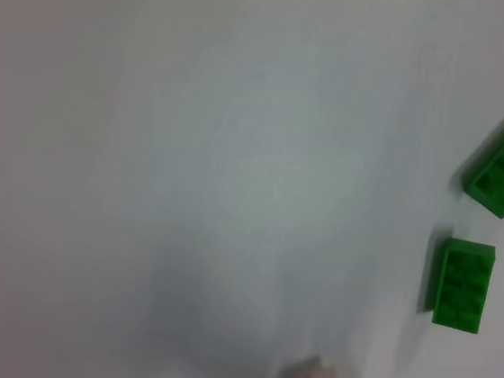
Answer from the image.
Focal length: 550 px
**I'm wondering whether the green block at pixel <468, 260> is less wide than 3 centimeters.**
yes

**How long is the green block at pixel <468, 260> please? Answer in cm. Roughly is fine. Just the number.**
3

